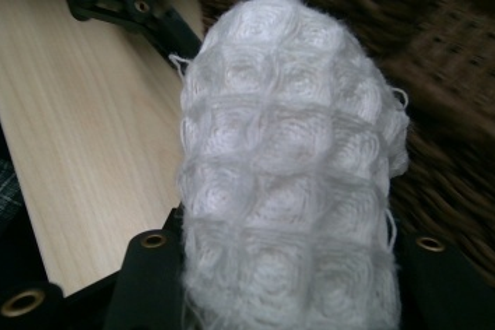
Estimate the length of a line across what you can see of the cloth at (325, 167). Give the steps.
True size ≈ 6.1 cm
Edge pixels: (181, 167), (406, 167)
Size in pixels = 406 - 181 = 225 px
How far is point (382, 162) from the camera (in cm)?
7.1
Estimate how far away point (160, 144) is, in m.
0.158
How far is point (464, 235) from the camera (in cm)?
10.0
